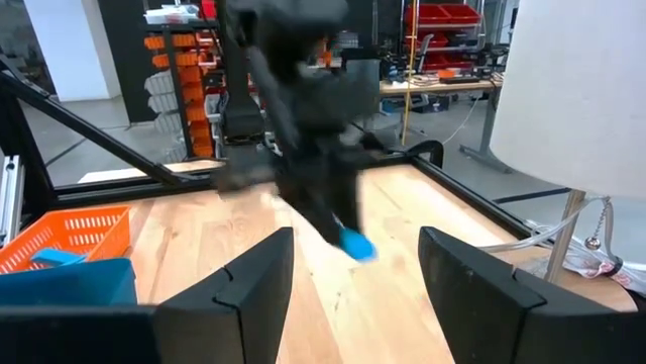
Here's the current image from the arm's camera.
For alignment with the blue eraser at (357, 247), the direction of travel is right.
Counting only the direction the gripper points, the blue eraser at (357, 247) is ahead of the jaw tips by 16 centimetres.
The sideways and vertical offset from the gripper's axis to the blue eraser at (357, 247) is 2 centimetres to the right and 10 centimetres down.
